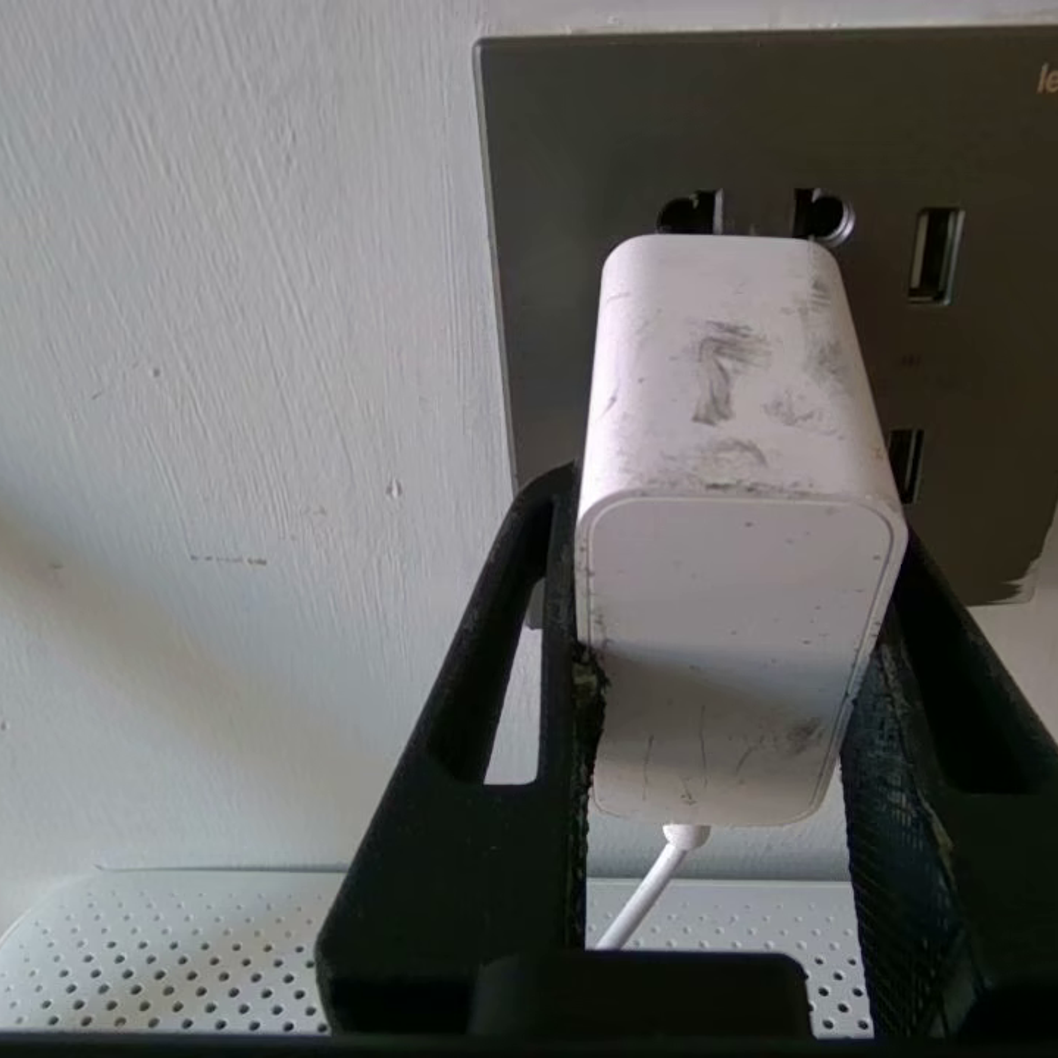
At what distance from the camera does the white cube adapter at [736, 516] appear? In centimeters, please. Digits only.
8.7

I'm about to grab the white cube adapter at [736, 516]. How wide is it? In centimeters, please. Digits only.
3.0

How far does the white cube adapter at [736, 516] extend at its longest? In centimeters, please. Digits only.
7.0

Depth of the dark grey wall socket at [823, 131] from the viewer? In centimeters, please. Digits only.
12.0

